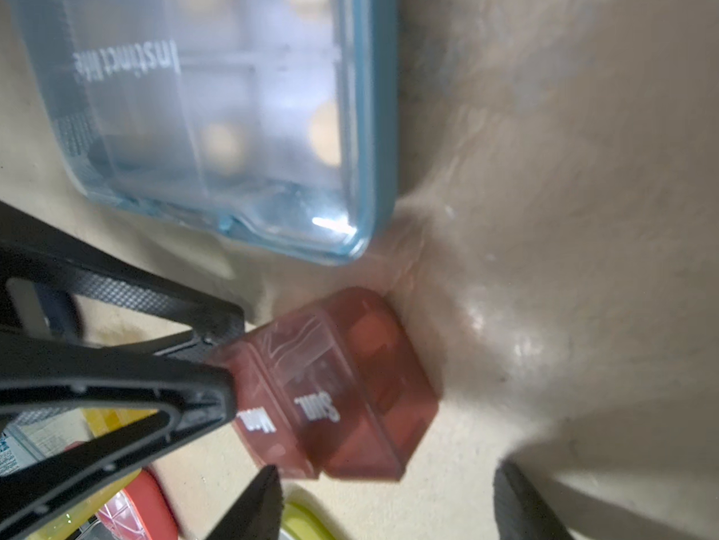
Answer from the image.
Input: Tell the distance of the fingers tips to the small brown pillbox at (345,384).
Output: 1.2 inches
